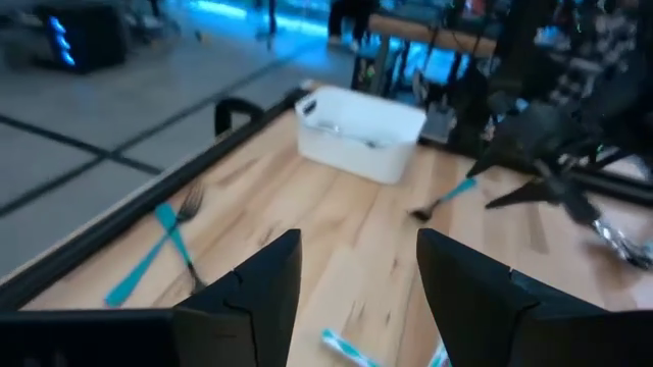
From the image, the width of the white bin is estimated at 0.193 meters.
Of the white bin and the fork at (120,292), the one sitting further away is the white bin.
